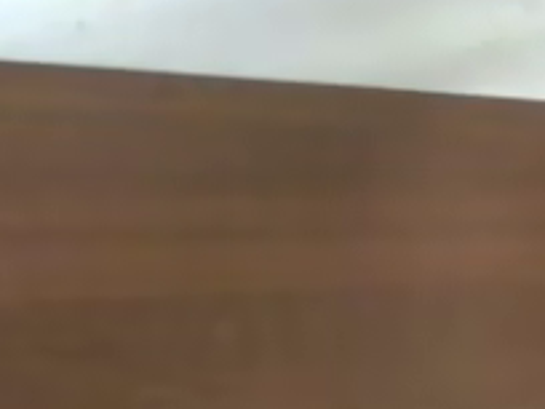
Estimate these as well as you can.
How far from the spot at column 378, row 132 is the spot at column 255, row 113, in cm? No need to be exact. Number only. 8
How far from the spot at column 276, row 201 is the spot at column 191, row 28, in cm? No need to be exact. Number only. 11
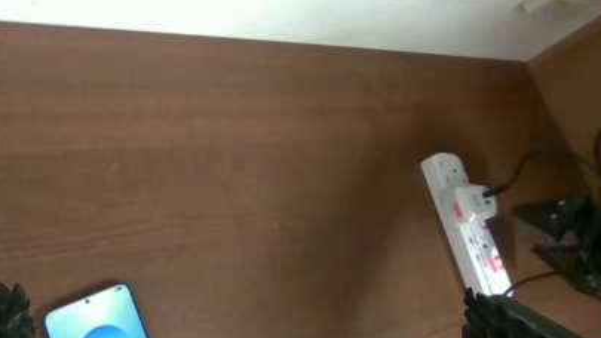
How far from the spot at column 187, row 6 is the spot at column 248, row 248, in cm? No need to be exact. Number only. 28
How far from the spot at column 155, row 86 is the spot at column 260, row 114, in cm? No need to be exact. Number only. 13
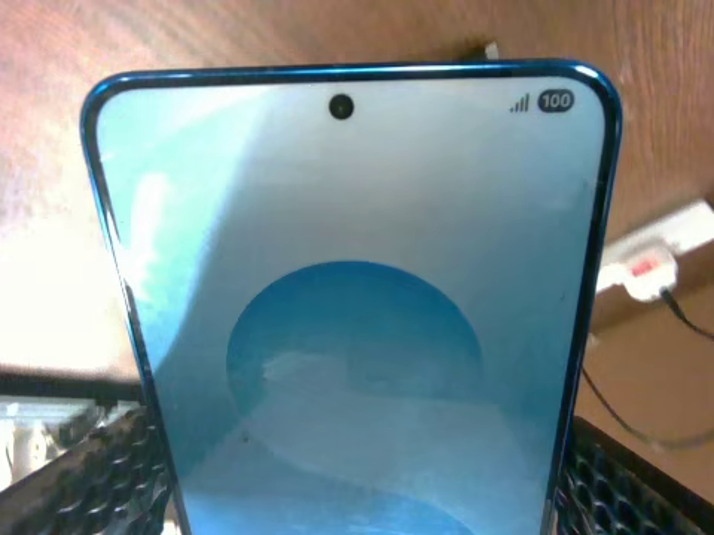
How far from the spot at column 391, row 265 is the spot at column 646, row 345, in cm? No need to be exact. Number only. 91
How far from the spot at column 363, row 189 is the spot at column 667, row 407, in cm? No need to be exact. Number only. 90
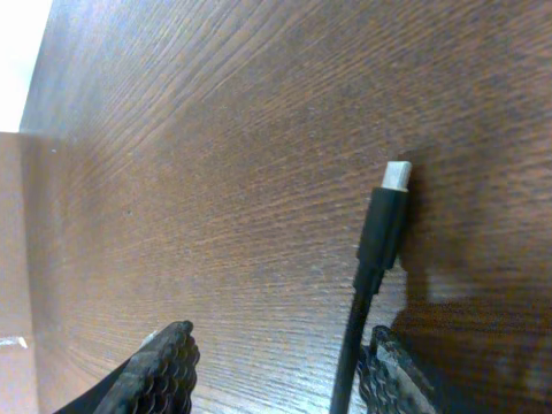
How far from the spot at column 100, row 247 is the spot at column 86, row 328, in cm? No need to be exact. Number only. 10
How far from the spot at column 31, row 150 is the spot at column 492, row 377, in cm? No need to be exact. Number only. 72
